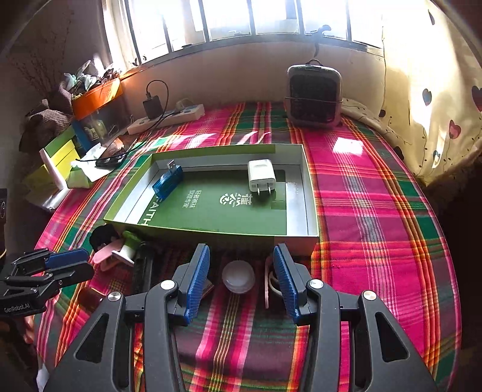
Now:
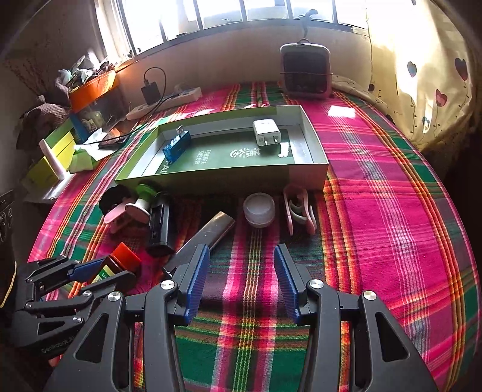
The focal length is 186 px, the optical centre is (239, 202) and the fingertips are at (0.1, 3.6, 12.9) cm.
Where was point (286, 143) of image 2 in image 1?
[282, 188]
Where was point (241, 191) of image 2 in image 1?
[224, 251]
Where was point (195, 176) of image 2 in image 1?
[178, 232]
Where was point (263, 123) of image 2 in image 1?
[259, 165]
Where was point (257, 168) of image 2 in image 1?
[240, 236]
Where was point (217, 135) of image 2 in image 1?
[210, 171]
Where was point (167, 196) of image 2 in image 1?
[151, 247]
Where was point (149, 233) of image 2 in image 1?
[133, 285]
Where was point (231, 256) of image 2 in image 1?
[207, 318]
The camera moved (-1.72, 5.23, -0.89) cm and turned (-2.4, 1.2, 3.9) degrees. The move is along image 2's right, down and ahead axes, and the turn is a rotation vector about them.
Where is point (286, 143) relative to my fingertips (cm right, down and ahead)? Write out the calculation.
Same point in image 1: (282, 188)
Lens distortion: too large to triangulate
Depth ≈ 23.9 cm
Right of the camera ≈ 6.4 cm
Down from the camera ≈ -8.1 cm
From the fingertips = (right, down, depth) - fingertips = (6.4, -8.1, 23.9) - (0.1, 3.6, 12.9) = (6.3, -11.7, 11.0) cm
Is that point where the fingertips would close? no
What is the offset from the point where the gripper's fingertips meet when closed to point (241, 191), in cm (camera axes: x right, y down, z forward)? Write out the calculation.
Same point in image 1: (224, 251)
Lens distortion: small
Without the rotation = (224, 251) rotated by (2.4, -1.2, -3.9) degrees = (223, 244)
Disparity in y = 244 - 191 = 53 px
Pixels from centre = 244 - 202 = 42 px
Depth = (focal length * move down - pixels from centre * move ahead) / disparity = (186 * 5.23 - 42 * (-0.89)) / 53 = (972.78 - (-37.38)) / 53 = 1010.16 / 53 = 19.1 cm
Right of the camera = (x - centre x) * depth / focal length = (241 - 239) * 19.1 / 186 = 0.2 cm
Down from the camera = (y - centre y) * depth / focal length = (191 - 202) * 19.1 / 186 = -1.1 cm
From the fingertips = (right, down, depth) - fingertips = (0.2, -1.1, 19.1) - (0.1, 3.6, 12.9) = (0.1, -4.7, 6.2) cm
Is that point where the fingertips would close? no
